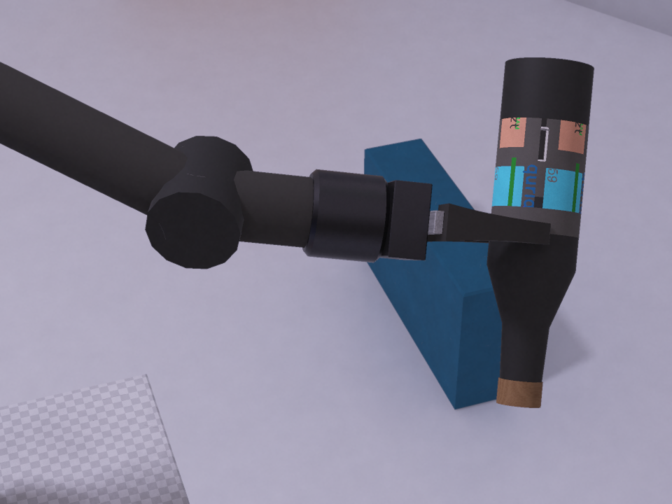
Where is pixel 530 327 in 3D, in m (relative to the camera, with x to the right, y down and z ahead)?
(0.129, 0.050, 0.842)

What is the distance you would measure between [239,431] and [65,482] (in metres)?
1.04

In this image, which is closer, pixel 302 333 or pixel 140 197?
pixel 140 197

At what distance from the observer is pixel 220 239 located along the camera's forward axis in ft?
2.63

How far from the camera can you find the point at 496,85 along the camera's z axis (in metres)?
3.10

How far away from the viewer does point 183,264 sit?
815 mm

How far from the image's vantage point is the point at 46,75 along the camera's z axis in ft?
10.33

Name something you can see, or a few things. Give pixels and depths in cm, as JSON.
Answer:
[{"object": "bottle", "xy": [537, 194], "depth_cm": 82.9}]

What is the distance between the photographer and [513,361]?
845 mm

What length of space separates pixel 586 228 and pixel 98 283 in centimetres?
100.4

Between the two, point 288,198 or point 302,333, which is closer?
point 288,198

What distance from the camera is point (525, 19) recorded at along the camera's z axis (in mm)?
3381

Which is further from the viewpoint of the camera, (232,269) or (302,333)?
(232,269)

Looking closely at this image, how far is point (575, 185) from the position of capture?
83.8cm

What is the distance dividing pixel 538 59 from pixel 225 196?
22.6cm

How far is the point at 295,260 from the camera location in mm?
2545

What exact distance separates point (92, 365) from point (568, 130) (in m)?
1.61

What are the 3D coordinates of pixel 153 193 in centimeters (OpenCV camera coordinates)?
(-11.5, -3.7, 80.0)
